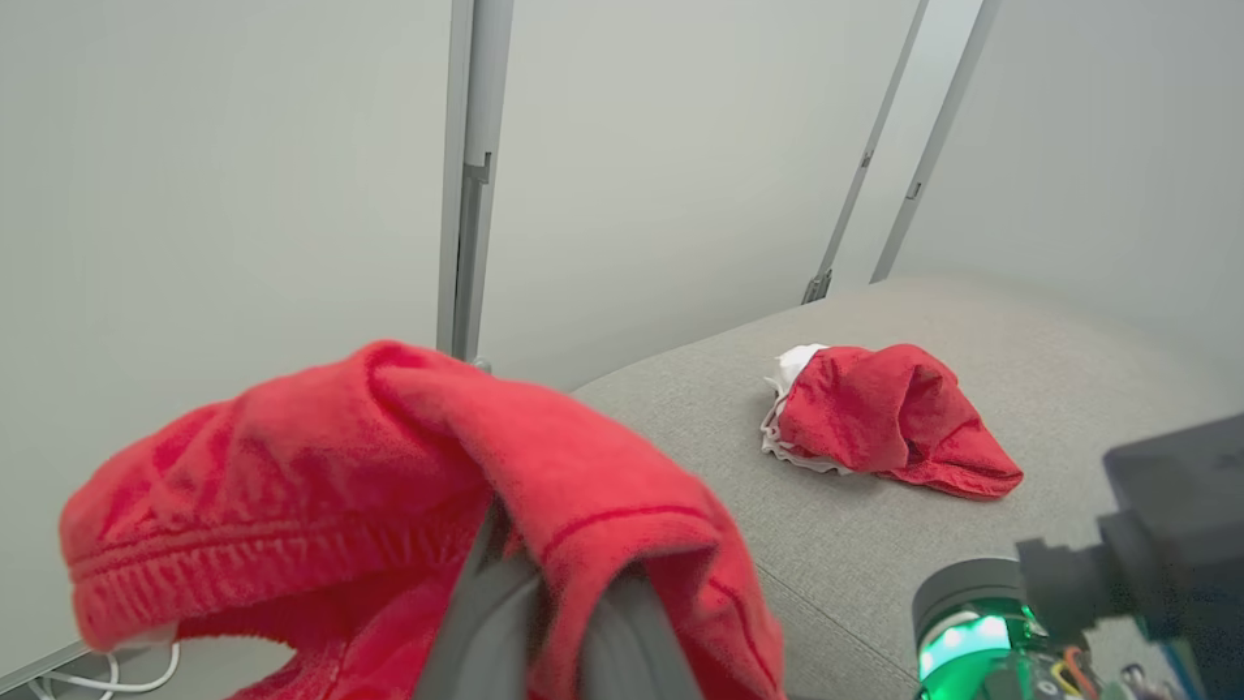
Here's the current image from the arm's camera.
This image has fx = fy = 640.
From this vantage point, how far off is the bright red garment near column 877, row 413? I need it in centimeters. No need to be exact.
44 cm
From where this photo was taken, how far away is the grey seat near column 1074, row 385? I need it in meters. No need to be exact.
0.71 m
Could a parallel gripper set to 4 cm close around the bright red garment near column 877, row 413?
nope
